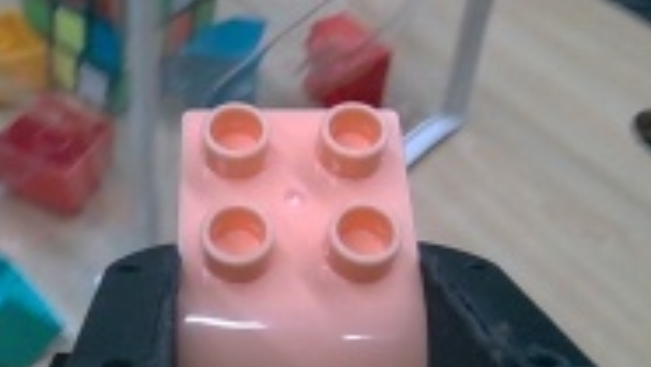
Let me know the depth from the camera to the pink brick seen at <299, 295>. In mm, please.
97mm.

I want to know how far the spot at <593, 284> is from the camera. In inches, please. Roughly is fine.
11in.

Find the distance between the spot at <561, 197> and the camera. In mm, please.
327mm.

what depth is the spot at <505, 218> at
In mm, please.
309mm.

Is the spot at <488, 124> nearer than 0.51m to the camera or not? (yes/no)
Yes.

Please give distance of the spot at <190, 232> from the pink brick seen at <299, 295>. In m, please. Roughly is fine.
0.02m.

